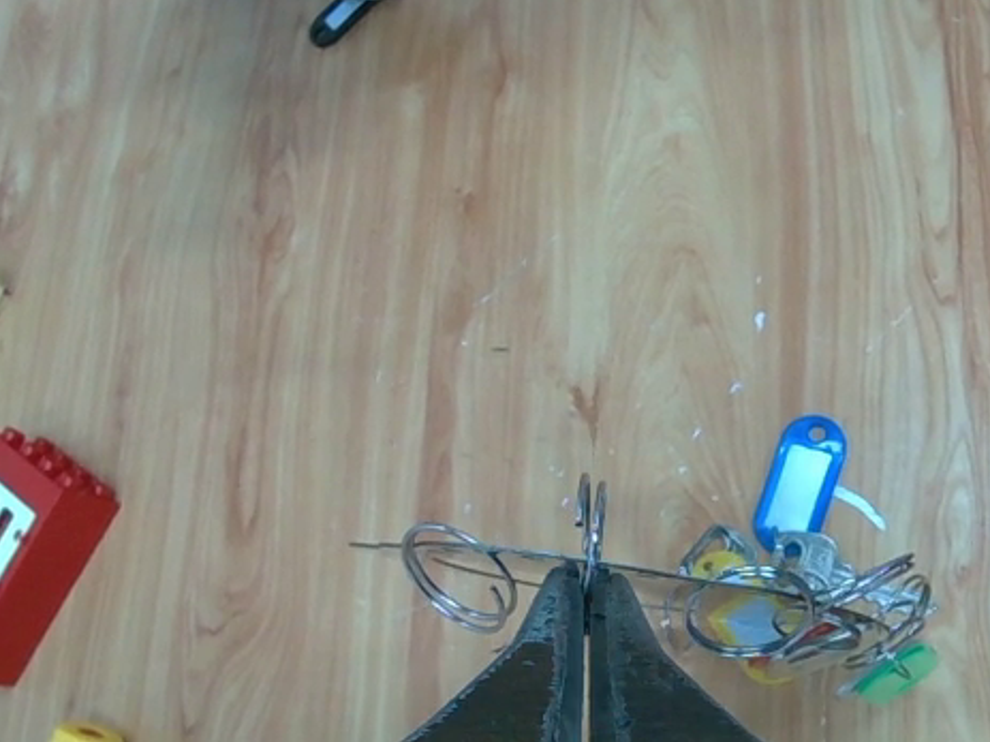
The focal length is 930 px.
Estimate the physical length of the blue tag near x=811, y=445 from the picture. 4cm
What's the grasp width for the blue tag near x=811, y=445? 2cm
Next, the distance between the block toy near x=24, y=514 and the blue tag near x=811, y=445. 33cm
